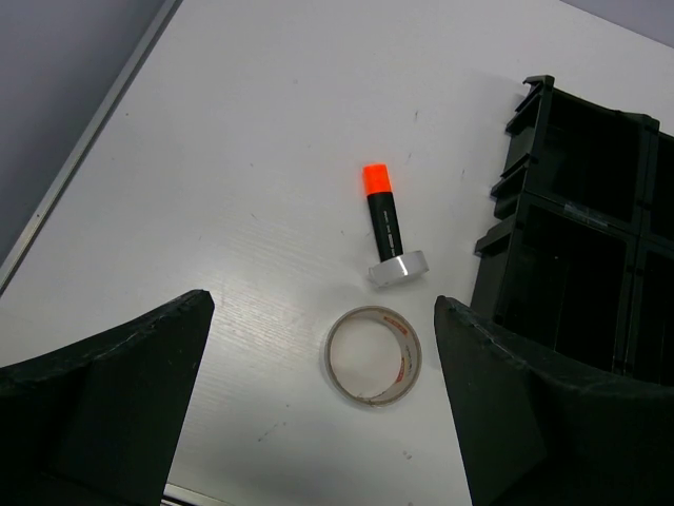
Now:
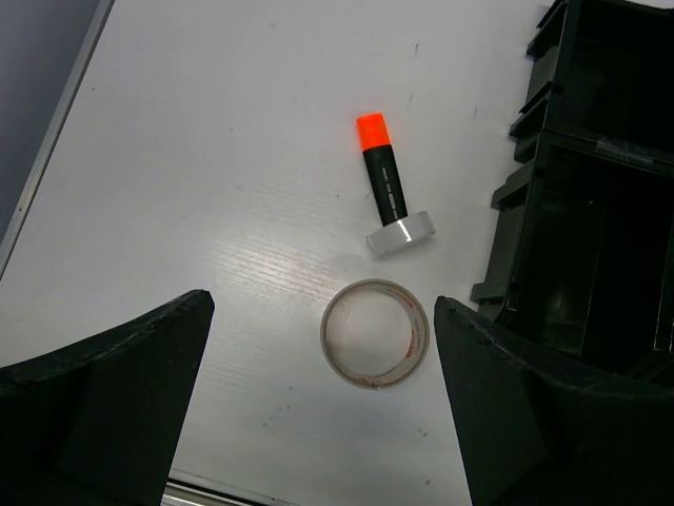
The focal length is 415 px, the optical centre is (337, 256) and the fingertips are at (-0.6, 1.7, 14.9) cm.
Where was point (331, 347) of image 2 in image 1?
[331, 367]
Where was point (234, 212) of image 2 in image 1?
[245, 237]
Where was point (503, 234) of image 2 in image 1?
[485, 277]
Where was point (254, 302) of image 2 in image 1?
[259, 321]
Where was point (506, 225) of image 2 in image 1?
[487, 269]
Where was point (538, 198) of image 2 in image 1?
[518, 247]
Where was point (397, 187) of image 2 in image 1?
[396, 229]
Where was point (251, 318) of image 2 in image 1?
[254, 337]
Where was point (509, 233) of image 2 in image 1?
[491, 275]
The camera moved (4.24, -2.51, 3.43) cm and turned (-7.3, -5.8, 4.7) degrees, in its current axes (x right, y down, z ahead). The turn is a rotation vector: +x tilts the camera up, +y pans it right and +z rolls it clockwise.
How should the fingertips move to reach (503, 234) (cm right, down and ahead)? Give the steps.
Match in image 1: (485, 277)
Lens distortion: small
Corrected for the turn = (485, 277) rotated by (7.3, 5.8, -4.7) degrees = (534, 209)
Shift in x = 534 - 503 = 31 px
Pixels from centre = 534 - 337 = 197 px
Depth = (focal length * move right - pixels from centre * move ahead) / shift = (415 * 4.24 - 197 * 3.43) / 31 = (1759.6 - 675.71) / 31 = 1083.89 / 31 = 35.0 cm
Right of the camera: about 14.2 cm
Down from the camera: about -1.9 cm
From the fingertips = (right, down, depth) - fingertips = (14.2, -1.9, 35.0) - (-0.6, 1.7, 14.9) = (14.8, -3.6, 20.1) cm
Is that point where the fingertips would close? no
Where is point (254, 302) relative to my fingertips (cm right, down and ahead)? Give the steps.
Match in image 1: (259, 321)
Lens distortion: small
Corrected for the turn = (259, 321) rotated by (7.3, 5.8, -4.7) degrees = (306, 271)
Shift in x = 306 - 254 = 52 px
Pixels from centre = 306 - 337 = -31 px
Depth = (focal length * move right - pixels from centre * move ahead) / shift = (415 * 4.24 - (-31) * 3.43) / 52 = (1759.6 - (-106.33)) / 52 = 1865.93 / 52 = 35.9 cm
Right of the camera = (x - centre x) * depth / focal length = (254 - 337) * 35.9 / 415 = -7.2 cm
Down from the camera = (y - centre y) * depth / focal length = (302 - 256) * 35.9 / 415 = 4.0 cm
From the fingertips = (right, down, depth) - fingertips = (-7.2, 4.0, 35.9) - (-0.6, 1.7, 14.9) = (-6.6, 2.3, 21.0) cm
Is that point where the fingertips would close? no
